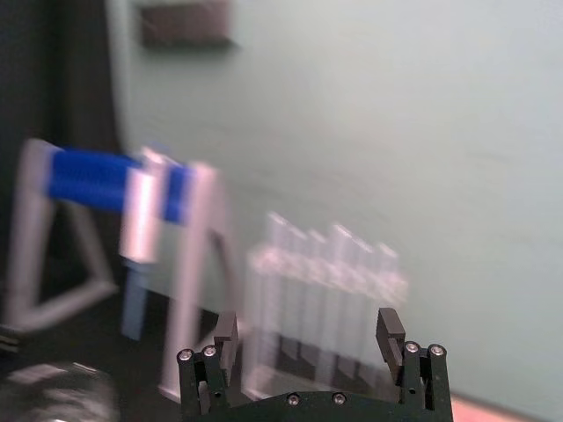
Along the camera's viewing axis, point (x=485, y=381) is seventy-two centimetres out.
Checking point (x=325, y=189) against point (x=473, y=88), the farther from the camera turns out to be point (x=325, y=189).
The depth of point (x=73, y=280) is sixty-eight centimetres.
